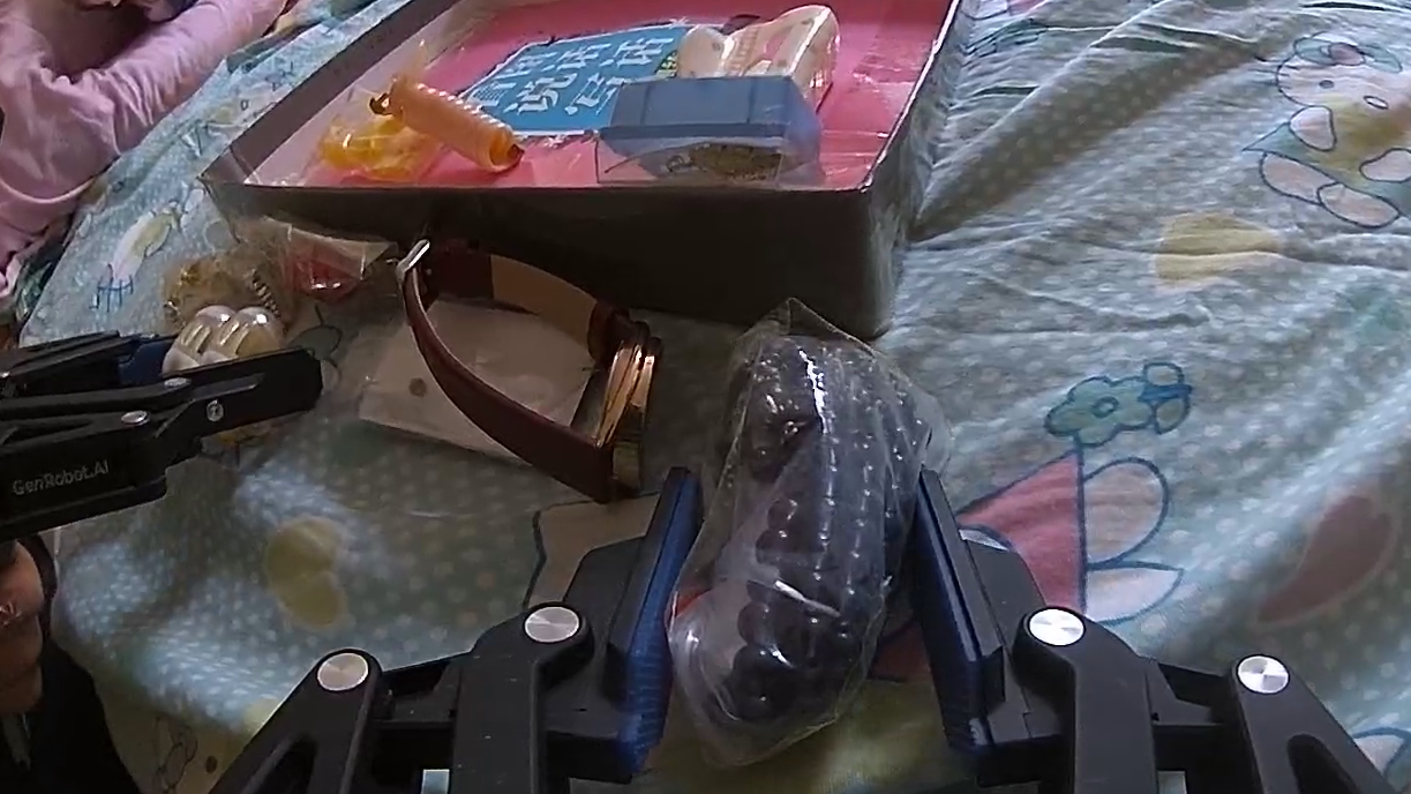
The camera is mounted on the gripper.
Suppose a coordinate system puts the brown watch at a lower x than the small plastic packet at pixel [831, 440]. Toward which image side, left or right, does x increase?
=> right
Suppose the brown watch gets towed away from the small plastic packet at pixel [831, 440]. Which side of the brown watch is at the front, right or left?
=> left
